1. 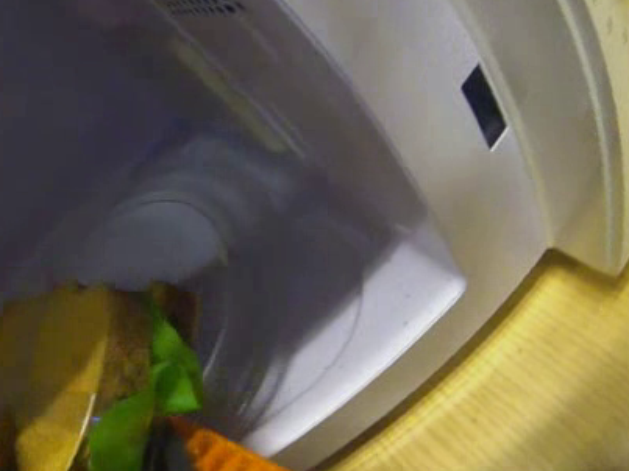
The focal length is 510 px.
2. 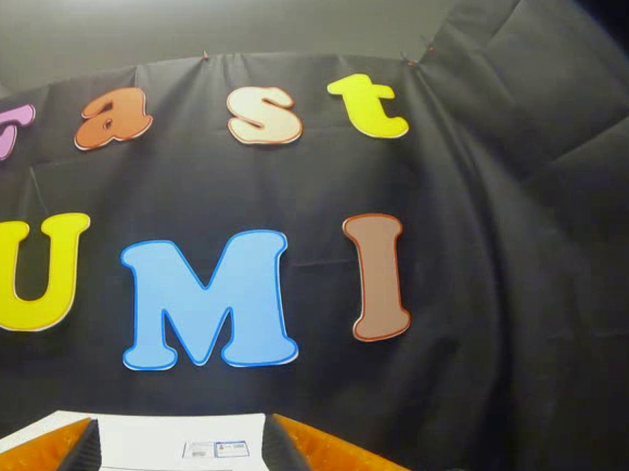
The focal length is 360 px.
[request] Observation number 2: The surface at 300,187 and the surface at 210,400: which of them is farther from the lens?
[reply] surface at 300,187
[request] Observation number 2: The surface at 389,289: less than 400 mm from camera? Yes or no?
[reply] no
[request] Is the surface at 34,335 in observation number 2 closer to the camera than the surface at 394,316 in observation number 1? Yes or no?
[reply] no
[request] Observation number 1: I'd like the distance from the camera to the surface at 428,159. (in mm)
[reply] 121
